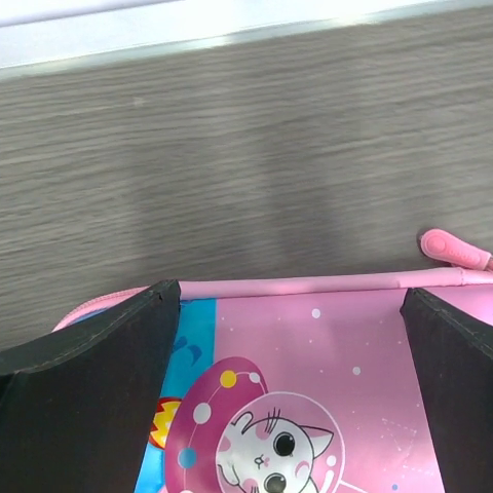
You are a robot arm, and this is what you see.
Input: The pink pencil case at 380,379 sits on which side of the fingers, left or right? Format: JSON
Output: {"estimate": "right"}
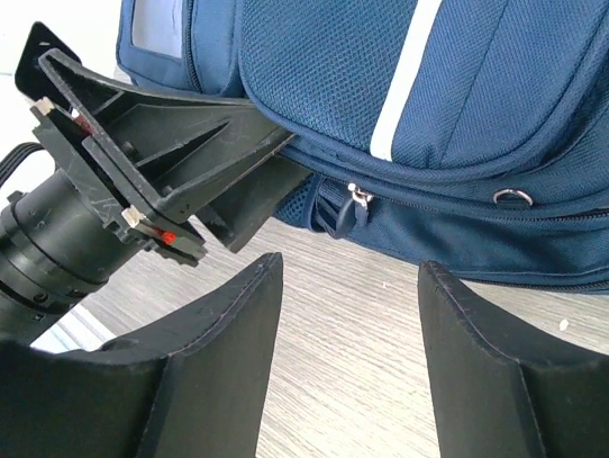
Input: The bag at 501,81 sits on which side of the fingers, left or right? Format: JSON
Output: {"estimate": "right"}
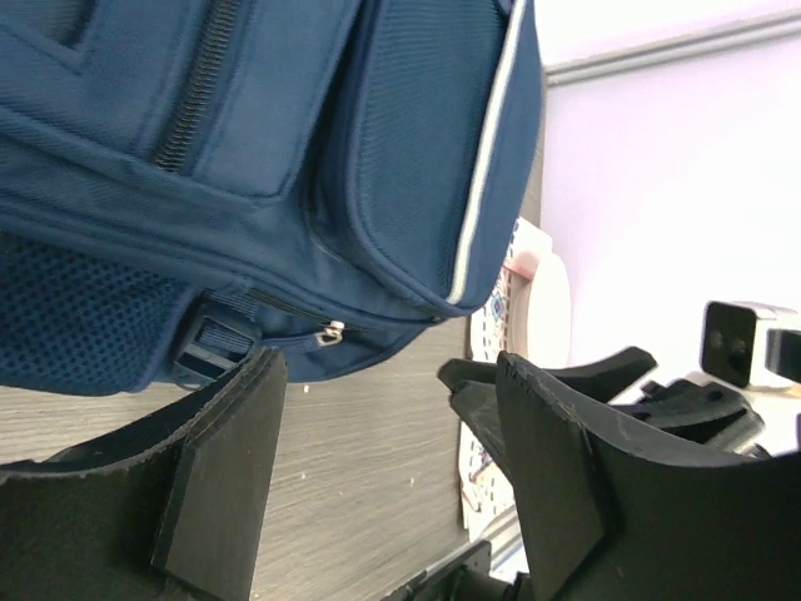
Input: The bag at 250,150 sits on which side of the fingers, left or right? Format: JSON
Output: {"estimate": "left"}
